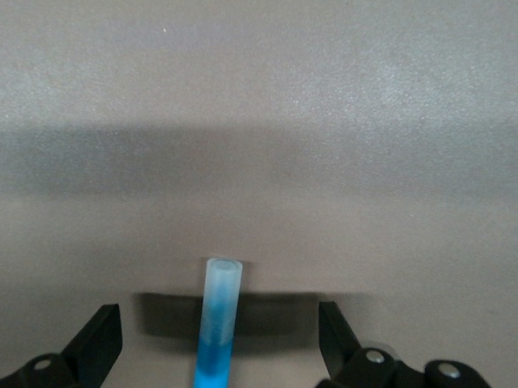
**Please estimate the fingertips' distance from the blue marker near [224, 272]. Give it in centimetres. Leave out the unit.**
3.1

